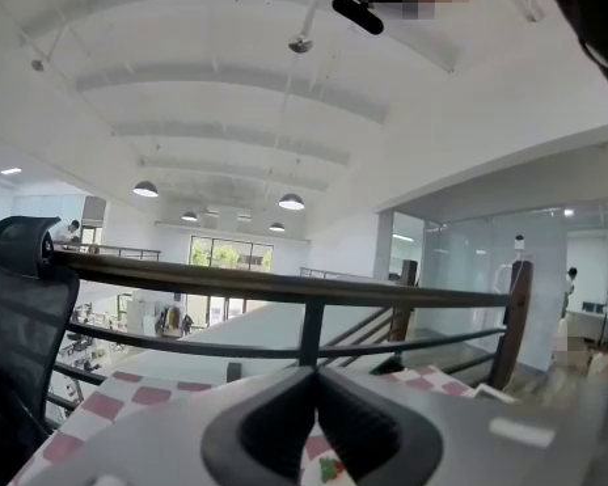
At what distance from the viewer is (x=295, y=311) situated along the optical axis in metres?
1.98

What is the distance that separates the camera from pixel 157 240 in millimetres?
4857

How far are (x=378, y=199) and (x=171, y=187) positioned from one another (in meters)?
5.48

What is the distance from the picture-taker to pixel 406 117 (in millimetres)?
2517

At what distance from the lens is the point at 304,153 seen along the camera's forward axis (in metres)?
4.07

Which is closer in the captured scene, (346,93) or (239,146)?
(346,93)

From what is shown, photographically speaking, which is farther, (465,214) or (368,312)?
(465,214)

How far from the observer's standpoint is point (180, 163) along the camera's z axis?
14.237 ft

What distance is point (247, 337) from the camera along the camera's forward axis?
1.72 meters

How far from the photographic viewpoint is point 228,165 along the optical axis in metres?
4.68

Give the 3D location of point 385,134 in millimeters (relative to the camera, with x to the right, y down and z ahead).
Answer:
(1348, -1861, 3042)

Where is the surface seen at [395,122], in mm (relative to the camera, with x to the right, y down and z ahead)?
(1417, -1958, 2804)

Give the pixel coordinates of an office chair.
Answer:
(19,326)

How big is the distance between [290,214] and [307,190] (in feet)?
3.12

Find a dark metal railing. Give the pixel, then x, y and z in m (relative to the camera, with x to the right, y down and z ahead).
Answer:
[307,296], at (0.009, 0.154, 0.550)

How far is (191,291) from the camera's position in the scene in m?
0.47

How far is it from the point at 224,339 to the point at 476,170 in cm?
295.1

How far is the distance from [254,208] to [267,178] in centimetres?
115.3

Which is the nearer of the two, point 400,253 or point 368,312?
point 368,312
